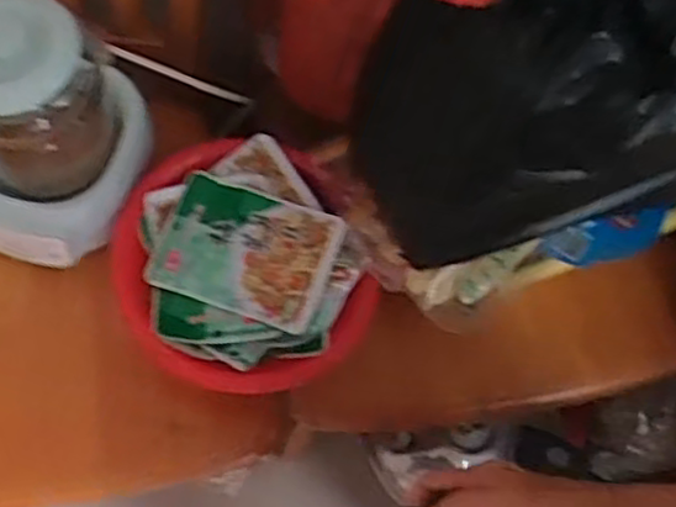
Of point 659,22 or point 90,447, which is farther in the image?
point 90,447

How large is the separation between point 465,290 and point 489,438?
13.85 inches

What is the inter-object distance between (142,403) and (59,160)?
225 millimetres

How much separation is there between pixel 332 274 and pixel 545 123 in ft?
0.762

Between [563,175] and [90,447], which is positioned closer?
[563,175]

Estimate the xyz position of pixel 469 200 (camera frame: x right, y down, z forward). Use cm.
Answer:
(9.4, -3.8, 63.2)

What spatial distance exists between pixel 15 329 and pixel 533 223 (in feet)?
1.497

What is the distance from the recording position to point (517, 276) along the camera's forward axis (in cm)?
75.9

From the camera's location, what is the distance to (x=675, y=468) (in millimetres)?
1037

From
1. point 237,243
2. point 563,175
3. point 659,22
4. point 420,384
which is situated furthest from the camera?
point 420,384

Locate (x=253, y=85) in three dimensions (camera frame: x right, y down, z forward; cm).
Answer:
(-8.1, -16.0, 80.6)

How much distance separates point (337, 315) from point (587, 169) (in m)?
0.231

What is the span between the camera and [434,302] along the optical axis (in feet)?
2.392

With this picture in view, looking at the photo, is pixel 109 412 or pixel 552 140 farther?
pixel 109 412

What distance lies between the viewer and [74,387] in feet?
2.394

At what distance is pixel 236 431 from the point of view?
0.742 m

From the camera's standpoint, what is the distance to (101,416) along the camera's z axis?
72.8 centimetres

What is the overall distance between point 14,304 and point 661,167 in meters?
0.561

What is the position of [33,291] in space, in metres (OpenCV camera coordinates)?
(-0.278, 0.035, 0.745)

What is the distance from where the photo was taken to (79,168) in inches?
28.24

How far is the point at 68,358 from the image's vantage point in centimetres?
73.4

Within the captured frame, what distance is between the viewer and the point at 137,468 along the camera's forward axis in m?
0.729

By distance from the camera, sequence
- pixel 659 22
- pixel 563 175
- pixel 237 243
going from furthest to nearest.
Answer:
pixel 237 243 → pixel 563 175 → pixel 659 22
